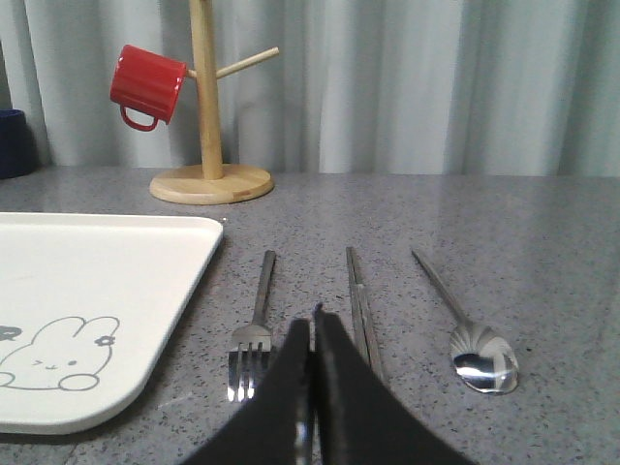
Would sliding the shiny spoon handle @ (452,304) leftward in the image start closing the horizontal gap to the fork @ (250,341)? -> Yes.
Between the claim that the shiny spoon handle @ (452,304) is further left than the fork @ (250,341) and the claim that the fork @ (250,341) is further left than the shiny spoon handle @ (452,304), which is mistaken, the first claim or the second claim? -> The first claim.
